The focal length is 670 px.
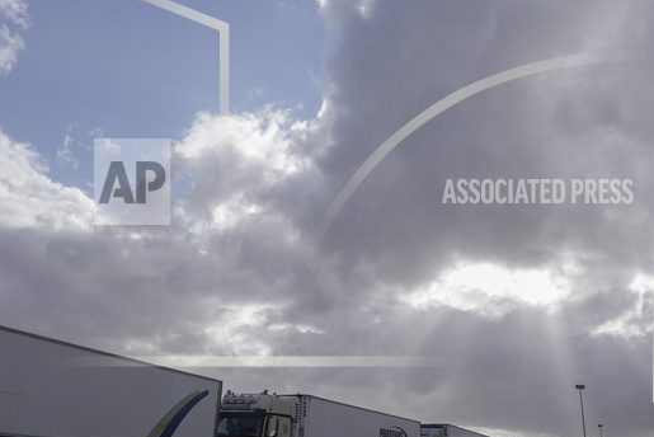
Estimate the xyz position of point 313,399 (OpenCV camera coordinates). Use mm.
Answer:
(-479, 7351, 28071)

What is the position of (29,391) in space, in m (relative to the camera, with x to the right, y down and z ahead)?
(-6.88, 3.99, 16.35)

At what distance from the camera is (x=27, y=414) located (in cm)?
1625

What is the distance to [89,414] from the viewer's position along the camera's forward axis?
1788 cm

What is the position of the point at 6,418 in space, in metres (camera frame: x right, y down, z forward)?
(-7.12, 4.43, 15.78)

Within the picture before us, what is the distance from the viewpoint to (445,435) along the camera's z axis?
41973 mm

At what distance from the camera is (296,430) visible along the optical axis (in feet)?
90.3

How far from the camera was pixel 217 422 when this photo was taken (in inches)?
938

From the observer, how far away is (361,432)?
105 ft

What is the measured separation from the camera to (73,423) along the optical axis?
17417 mm

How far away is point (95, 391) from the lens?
59.5ft

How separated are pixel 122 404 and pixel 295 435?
405 inches

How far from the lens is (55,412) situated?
1696cm
